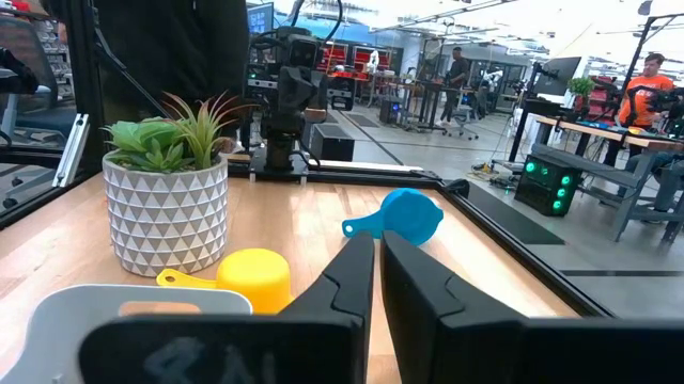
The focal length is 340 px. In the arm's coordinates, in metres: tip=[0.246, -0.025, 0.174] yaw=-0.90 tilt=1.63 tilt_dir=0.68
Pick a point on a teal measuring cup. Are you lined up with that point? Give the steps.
Teal measuring cup: at (409, 214)
Spot straight below the gripper: below the image
Error right in the image: about 0.096 m
Error up in the image: about 0.370 m
Image right, in the arm's axes = (cos(yaw), sin(yaw)) = (cos(-0.90), sin(-0.90)) = (0.622, -0.783)
Image up, in the arm's axes = (-sin(yaw), cos(yaw)) = (0.783, 0.622)
Move = error right * image right + error up * image up = 0.096 * (0.622, -0.783) + 0.370 * (0.783, 0.622) = (0.349, 0.155) m
Goal = tip + move = (0.246, -0.025) + (0.349, 0.155) = (0.595, 0.130) m
Distance to move = sqrt(0.349^2 + 0.155^2) = 0.382 m
Lined up (within 0.02 m)? 0.382 >= 0.02, so no
